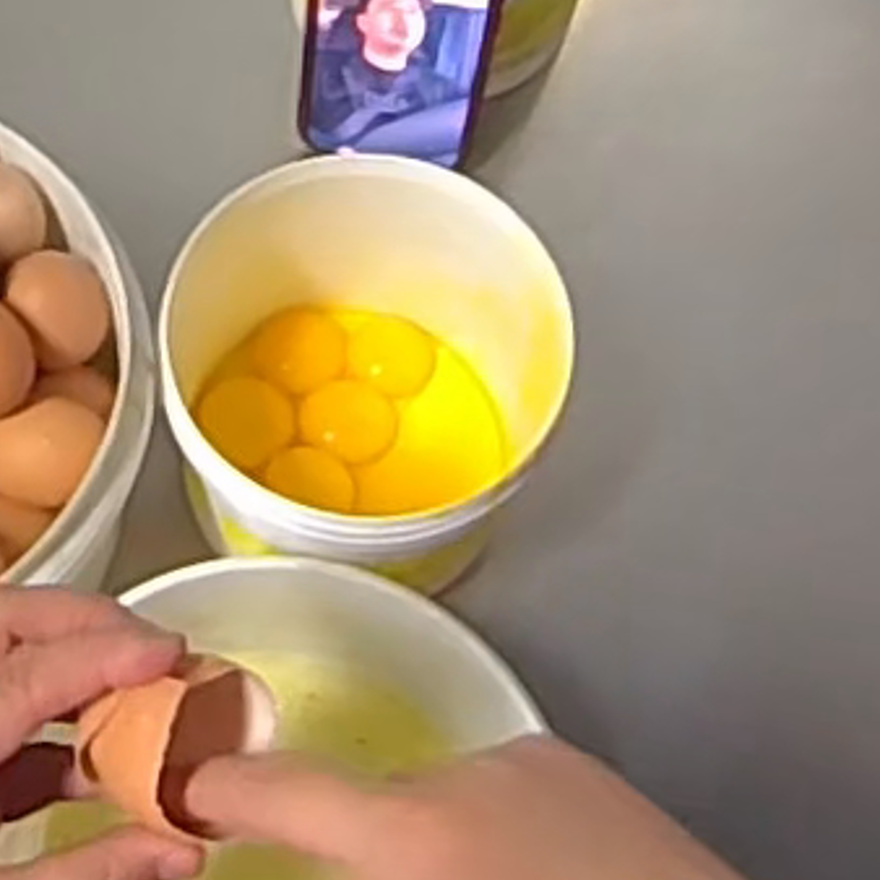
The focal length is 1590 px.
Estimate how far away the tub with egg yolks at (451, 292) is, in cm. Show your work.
Edge pixels: (408, 158), (411, 587)
Real span: about 17.7 cm
Span in the image = sqrt((411 - 408)^2 + (587 - 158)^2) = 429 px
Depth = focal length * real span / span in the image = 1590 * 17.7 / 429 = 65.6 cm
